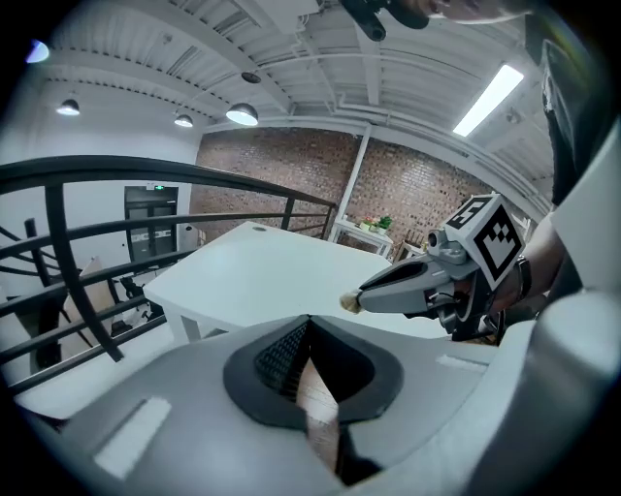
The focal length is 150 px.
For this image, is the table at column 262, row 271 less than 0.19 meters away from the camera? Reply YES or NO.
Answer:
NO.
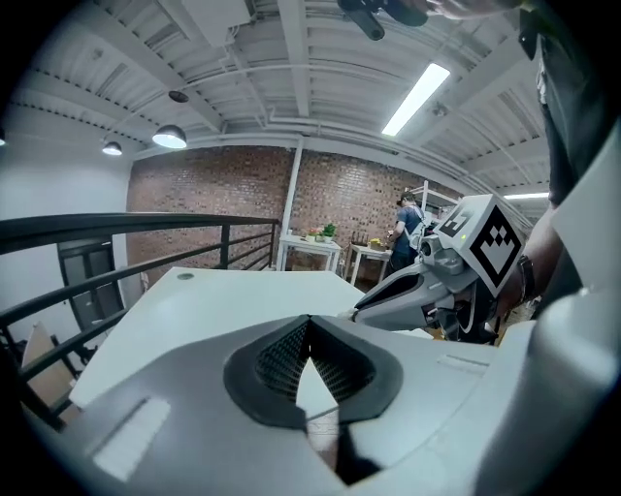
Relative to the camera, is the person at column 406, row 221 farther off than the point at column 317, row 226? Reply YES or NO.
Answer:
NO.
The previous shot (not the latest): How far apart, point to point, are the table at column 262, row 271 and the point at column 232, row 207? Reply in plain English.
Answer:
Around 4.22 meters.
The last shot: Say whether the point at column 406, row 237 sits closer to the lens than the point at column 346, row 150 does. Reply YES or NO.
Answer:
YES.
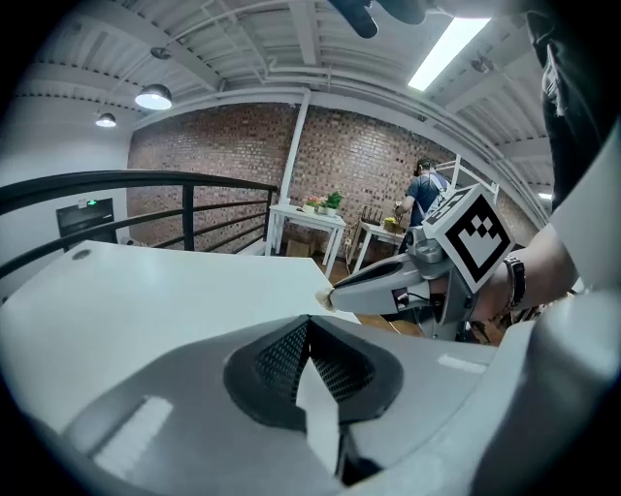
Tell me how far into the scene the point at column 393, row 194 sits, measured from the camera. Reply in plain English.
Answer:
2.09 meters or so.
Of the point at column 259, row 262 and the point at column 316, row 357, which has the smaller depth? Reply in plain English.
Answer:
The point at column 316, row 357 is closest.
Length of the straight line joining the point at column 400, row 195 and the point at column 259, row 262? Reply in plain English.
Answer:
About 2.46 meters apart.
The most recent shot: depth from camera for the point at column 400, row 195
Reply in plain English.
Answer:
About 2.09 meters from the camera.
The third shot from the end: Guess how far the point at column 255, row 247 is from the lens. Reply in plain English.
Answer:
The depth is 0.48 meters.
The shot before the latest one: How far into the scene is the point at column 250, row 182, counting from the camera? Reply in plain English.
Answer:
Depth: 2.63 meters.
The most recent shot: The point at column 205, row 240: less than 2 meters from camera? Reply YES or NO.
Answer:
NO.
